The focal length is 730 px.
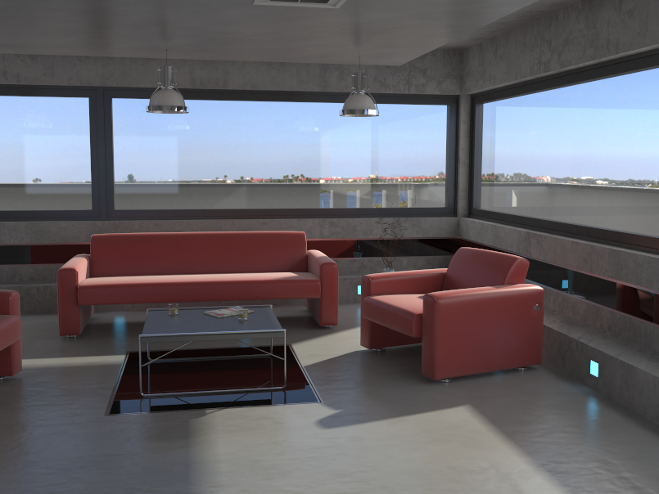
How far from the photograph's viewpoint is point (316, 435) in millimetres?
4344

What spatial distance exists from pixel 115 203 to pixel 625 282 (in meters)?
5.53

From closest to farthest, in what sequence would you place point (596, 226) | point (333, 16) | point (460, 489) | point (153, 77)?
point (460, 489) → point (333, 16) → point (596, 226) → point (153, 77)

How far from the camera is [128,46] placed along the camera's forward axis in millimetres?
6398

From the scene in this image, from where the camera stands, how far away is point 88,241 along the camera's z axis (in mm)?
8156

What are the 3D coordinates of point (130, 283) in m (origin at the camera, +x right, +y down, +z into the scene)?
(-1.82, 0.33, 6.67)

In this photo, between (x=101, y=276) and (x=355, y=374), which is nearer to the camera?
(x=355, y=374)

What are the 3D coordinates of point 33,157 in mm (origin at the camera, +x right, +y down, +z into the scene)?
(-3298, -998, 8094)

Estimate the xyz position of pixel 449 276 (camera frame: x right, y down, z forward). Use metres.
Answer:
(1.05, 0.26, 6.39)

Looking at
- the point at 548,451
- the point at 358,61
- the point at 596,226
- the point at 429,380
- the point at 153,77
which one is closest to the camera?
the point at 548,451

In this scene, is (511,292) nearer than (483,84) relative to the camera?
Yes

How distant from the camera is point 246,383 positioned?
17.7 feet

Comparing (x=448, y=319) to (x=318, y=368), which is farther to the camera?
(x=318, y=368)

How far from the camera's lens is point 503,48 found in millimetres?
7558

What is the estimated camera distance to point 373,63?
24.3 ft

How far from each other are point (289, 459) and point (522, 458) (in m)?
1.29

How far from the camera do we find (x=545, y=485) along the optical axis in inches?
145

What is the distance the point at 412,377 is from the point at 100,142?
15.3ft

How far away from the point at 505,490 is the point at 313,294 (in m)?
3.58

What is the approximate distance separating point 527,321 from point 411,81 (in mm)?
3990

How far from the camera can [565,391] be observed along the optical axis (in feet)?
17.1

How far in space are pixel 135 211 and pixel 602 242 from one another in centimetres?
505

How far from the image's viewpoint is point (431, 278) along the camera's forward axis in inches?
252
